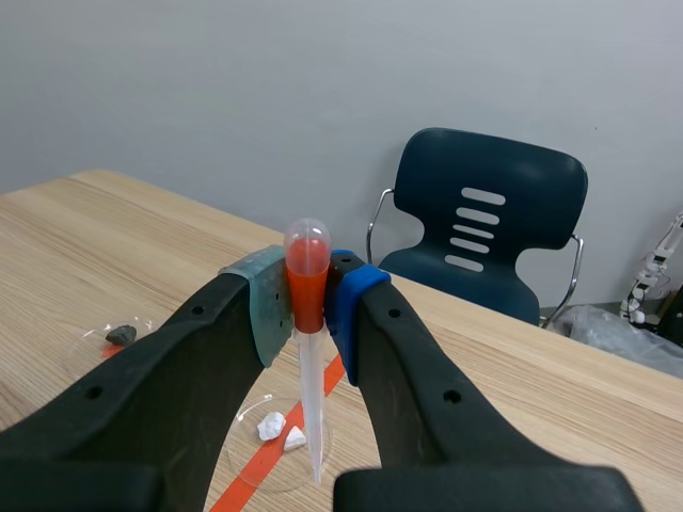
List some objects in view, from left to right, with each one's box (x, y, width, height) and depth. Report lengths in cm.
1. clear petri dish: [65, 317, 92, 63]; 43.9 cm
2. dark gray stone: [106, 324, 31, 23]; 43.6 cm
3. clear petri dish: [223, 395, 110, 98]; 34.7 cm
4. white stone: [257, 412, 29, 30]; 36.6 cm
5. white stone: [284, 426, 22, 25]; 35.9 cm
6. dark blue chair: [366, 128, 221, 198]; 105.2 cm
7. clear plastic bag: [553, 306, 130, 73]; 153.2 cm

